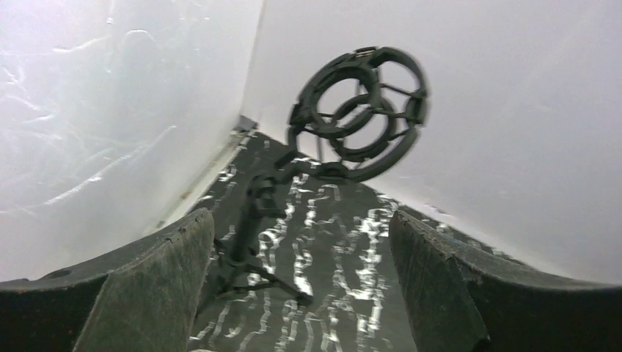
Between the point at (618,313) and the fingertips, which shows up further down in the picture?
the point at (618,313)

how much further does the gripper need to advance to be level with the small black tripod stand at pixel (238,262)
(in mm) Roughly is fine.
roughly 48 mm

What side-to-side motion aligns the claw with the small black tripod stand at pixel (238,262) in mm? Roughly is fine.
left: 60 mm

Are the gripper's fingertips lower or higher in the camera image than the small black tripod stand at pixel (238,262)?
higher

